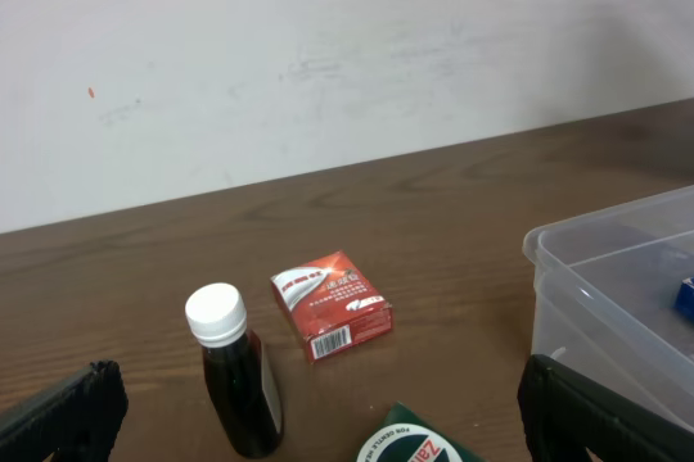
[request] Could a hand that only just wraps around the red box @ (338, 309) manage to wrap around the white cap @ (215, 308)?
[reply] yes
[request] If the robot must push one through a tight opening, which is the riskier choice, the white cap @ (215, 308) or the red box @ (338, 309)?
[reply] the red box
[request] Imagine arms parked at each side of the frame. Which arm, right or left, would need to stretch less to reach the white cap @ (215, 308)?
[reply] left
